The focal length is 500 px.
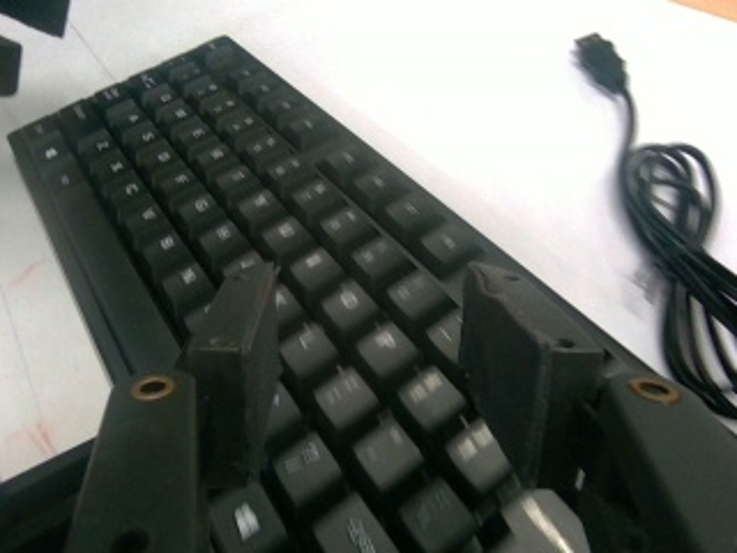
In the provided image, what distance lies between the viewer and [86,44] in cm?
30.5

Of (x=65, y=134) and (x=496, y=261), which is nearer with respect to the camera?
(x=496, y=261)

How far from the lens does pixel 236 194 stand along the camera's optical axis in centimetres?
18.9

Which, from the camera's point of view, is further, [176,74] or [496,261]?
[176,74]

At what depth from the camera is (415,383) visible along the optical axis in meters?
0.140

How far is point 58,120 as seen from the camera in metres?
0.230

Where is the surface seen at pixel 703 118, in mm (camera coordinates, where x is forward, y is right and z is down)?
(244, 154, -73)

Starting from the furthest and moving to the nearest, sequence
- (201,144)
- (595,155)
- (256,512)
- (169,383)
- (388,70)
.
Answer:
(388,70), (595,155), (201,144), (256,512), (169,383)

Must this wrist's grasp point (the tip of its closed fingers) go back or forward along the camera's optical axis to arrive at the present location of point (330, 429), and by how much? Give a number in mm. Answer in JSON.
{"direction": "forward", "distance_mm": 22}

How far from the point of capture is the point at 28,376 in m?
0.166

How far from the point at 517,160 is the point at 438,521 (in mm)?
162

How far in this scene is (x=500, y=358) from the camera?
8.7 centimetres

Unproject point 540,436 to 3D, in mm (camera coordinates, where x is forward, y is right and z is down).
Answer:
(76, 25, 24)

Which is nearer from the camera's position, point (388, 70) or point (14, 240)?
point (14, 240)

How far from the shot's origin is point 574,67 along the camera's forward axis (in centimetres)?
27.1

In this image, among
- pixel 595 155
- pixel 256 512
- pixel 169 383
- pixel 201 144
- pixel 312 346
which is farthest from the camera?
pixel 595 155

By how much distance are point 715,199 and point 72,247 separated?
242 millimetres

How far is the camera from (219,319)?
8.0 centimetres

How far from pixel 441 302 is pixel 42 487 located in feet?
0.385

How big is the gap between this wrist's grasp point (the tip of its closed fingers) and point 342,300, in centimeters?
4.6

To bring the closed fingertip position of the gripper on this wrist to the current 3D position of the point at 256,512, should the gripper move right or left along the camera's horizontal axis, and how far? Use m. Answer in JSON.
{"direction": "left", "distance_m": 0.027}

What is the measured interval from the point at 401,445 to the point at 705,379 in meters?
0.095

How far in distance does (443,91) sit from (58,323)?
0.209m

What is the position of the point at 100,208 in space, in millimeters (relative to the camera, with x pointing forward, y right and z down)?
(191, -107, -27)

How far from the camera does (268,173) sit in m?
0.196

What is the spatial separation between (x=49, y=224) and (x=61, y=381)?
0.224ft

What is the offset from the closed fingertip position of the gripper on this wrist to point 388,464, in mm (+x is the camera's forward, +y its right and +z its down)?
(15, 6, 39)
